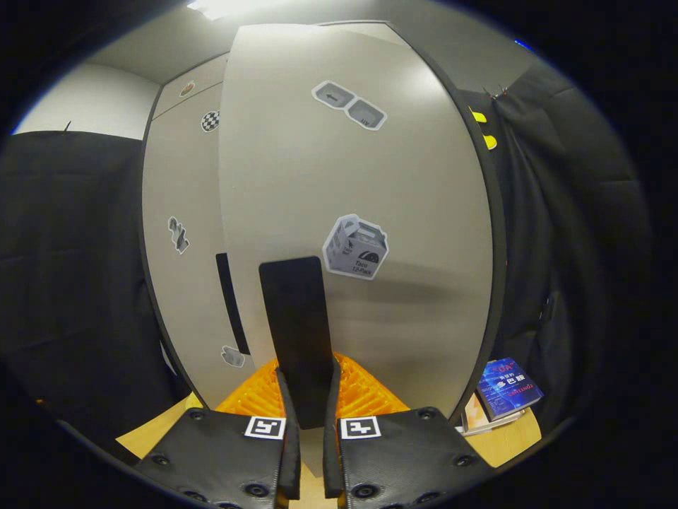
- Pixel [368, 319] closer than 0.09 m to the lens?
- no
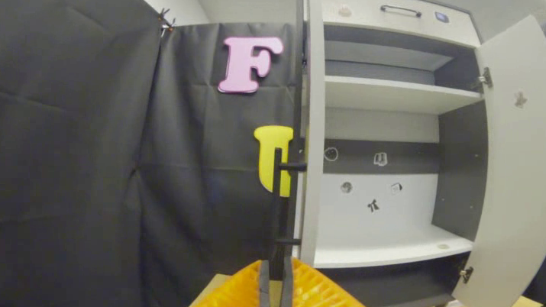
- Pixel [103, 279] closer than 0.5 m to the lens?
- no
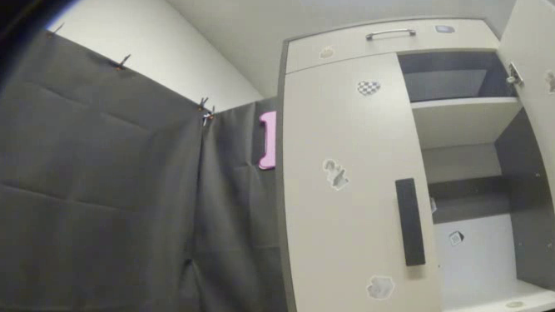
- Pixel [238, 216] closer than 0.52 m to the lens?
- no
